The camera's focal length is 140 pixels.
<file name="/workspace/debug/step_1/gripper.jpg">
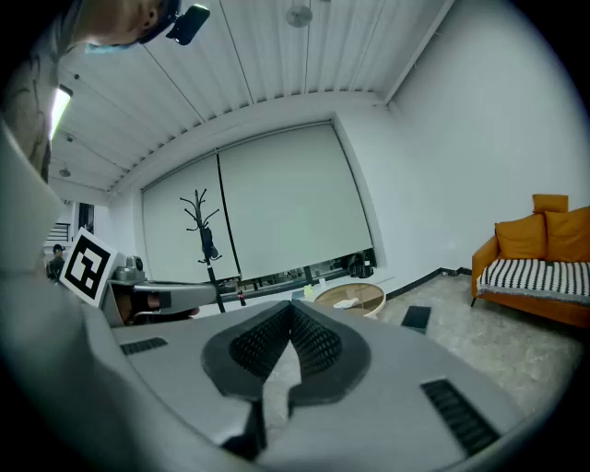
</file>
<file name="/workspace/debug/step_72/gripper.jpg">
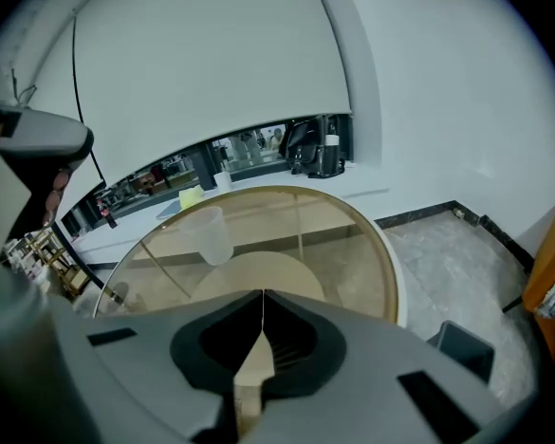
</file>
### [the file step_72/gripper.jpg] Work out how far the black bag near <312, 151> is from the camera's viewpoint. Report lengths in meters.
Approximately 0.59 m.

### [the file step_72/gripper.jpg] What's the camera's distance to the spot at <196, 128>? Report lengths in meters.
About 0.59 m.

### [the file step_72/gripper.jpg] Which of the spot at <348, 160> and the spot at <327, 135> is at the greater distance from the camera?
The spot at <348, 160> is further away.

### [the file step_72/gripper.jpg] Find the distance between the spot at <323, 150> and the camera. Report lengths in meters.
I'd say 0.57 m.

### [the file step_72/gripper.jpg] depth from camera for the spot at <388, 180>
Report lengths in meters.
Its depth is about 0.63 m.

